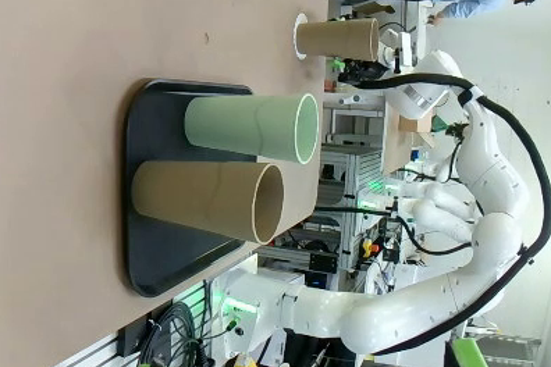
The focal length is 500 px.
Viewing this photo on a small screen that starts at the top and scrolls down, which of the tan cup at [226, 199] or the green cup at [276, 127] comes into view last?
the tan cup

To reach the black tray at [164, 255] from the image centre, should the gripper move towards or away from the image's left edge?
towards

